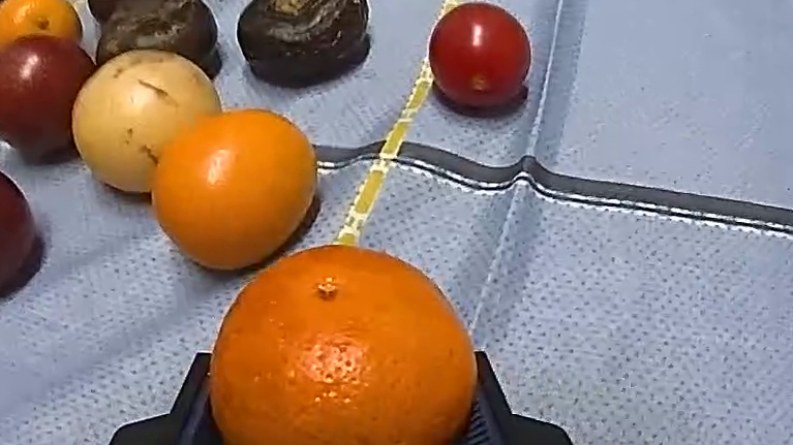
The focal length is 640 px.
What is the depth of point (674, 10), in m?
0.193
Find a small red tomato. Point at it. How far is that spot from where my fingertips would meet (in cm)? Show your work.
Where the fingertips would meet: pixel (349, 385), depth ≈ 12.9 cm
Small red tomato: pixel (480, 48), depth ≈ 16.0 cm
Ahead = object depth - fingertip depth = 16.0 - 12.9 = 3.1 cm
Right of the fingertips ≈ 3.4 cm
Down from the fingertips ≈ -7.9 cm
Distance = √(ahead² + right² + down²) = √(3.1² + 3.4² + (-7.9)²) = 9.1 cm
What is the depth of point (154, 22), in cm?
19.2
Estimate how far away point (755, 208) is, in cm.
14.2
